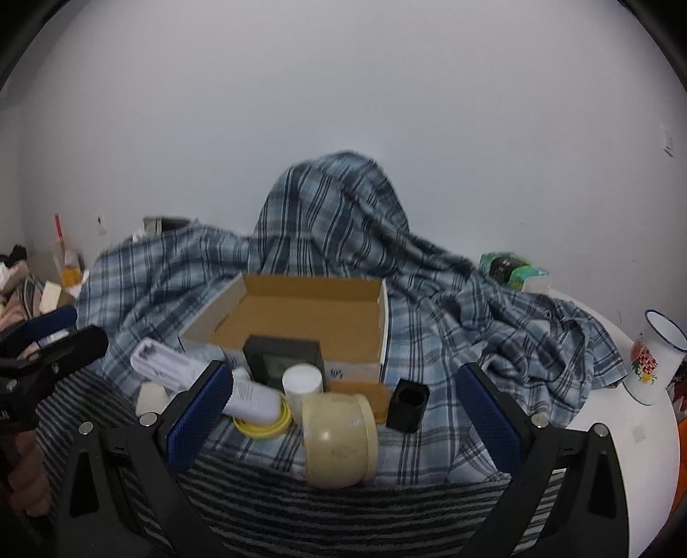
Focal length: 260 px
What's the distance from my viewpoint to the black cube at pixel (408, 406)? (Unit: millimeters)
192 millimeters
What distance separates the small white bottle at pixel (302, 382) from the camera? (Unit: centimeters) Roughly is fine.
20 centimeters
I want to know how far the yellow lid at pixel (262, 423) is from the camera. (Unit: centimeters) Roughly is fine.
20 centimeters
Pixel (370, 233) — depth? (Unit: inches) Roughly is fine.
18 inches
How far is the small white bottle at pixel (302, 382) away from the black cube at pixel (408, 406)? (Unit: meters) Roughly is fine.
0.09 meters
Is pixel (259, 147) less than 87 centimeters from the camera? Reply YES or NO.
YES
